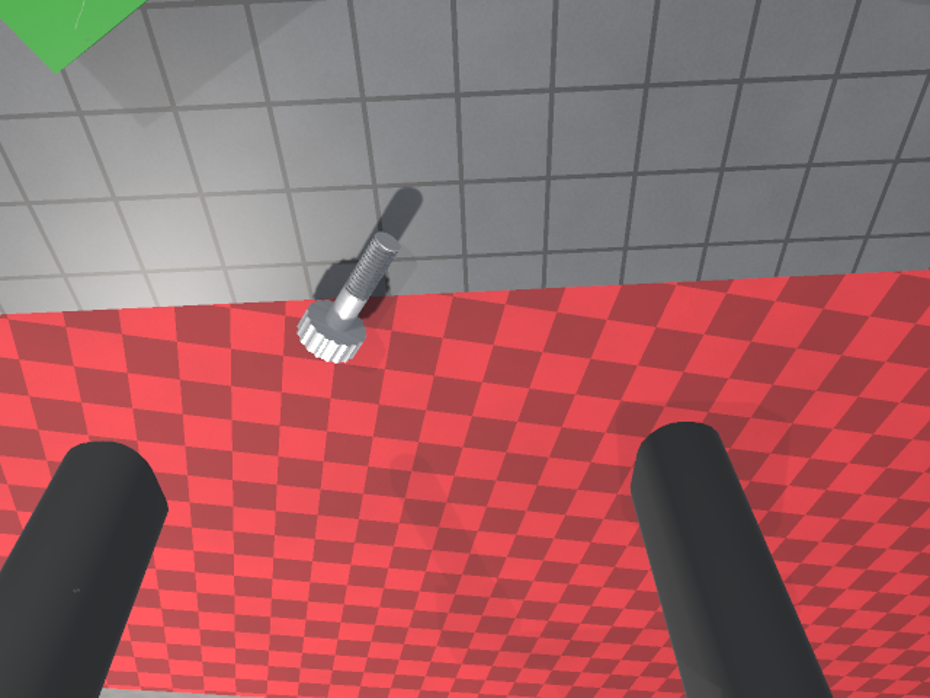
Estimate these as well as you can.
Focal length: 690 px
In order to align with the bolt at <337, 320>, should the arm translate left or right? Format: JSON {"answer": "left"}
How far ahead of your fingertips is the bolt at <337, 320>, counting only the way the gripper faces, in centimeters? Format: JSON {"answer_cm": 8.6}
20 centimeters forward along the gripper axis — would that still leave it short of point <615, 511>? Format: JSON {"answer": false}
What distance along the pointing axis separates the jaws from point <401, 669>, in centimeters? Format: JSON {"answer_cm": 10.3}
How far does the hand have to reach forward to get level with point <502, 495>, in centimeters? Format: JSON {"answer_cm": 10.1}
